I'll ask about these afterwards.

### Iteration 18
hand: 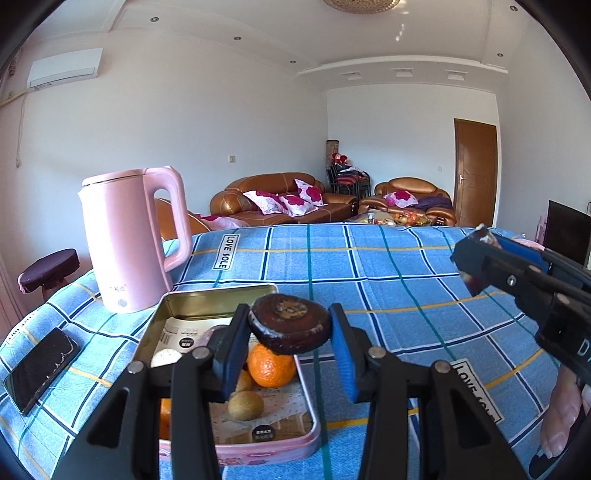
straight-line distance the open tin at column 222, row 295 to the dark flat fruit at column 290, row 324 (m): 0.20

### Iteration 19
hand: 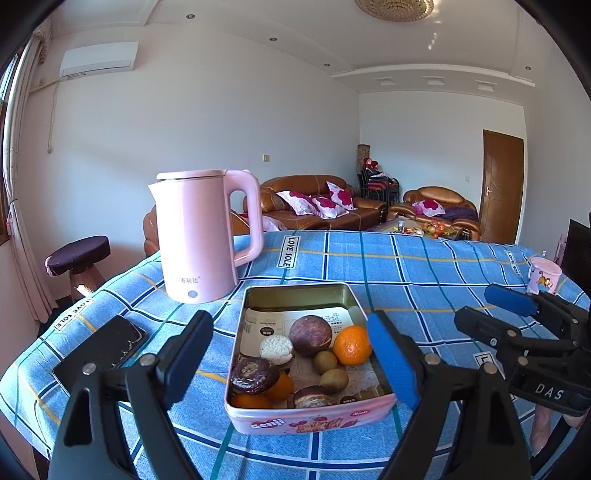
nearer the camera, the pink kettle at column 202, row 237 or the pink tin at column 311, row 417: pink tin
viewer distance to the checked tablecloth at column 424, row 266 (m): 0.42
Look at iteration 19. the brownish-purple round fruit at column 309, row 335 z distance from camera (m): 0.23

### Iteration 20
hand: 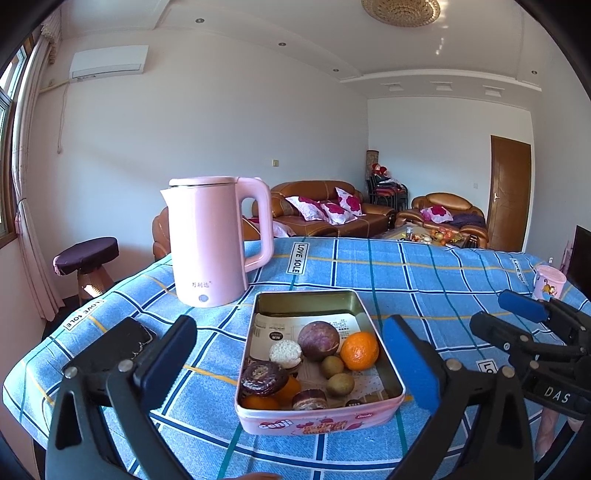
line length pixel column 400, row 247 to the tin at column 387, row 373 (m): 0.36
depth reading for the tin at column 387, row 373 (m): 0.19
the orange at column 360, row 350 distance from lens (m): 0.22
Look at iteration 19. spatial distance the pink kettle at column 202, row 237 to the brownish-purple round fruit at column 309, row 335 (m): 0.22
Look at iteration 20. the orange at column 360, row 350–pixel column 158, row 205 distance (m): 2.21
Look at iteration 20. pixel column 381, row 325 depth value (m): 0.31
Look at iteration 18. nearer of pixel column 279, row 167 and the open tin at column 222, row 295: open tin at column 222, row 295
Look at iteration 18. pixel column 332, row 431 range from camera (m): 0.14
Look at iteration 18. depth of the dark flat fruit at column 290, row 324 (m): 0.10
